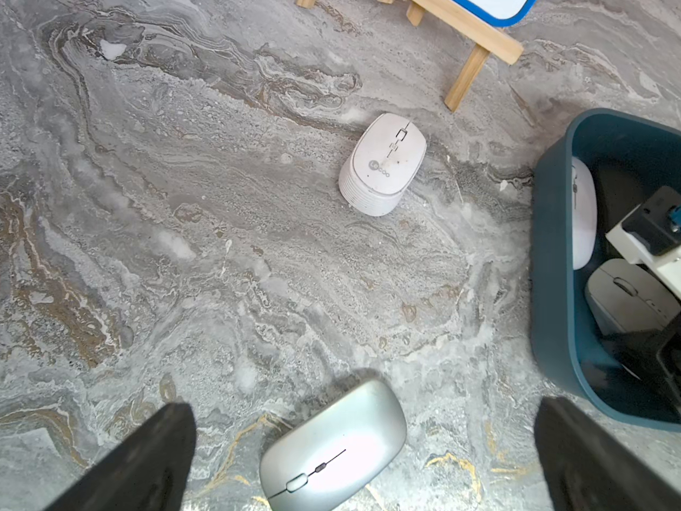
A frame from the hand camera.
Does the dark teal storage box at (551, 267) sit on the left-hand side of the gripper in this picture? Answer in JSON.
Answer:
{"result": false}
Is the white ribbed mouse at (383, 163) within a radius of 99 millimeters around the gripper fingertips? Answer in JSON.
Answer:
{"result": false}
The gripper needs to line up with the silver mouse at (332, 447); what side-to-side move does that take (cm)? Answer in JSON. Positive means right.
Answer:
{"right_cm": -2.5}
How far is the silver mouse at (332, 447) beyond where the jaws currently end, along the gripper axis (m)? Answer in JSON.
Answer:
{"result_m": 0.095}
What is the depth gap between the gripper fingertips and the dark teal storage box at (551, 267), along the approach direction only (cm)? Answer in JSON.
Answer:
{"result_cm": 18.5}
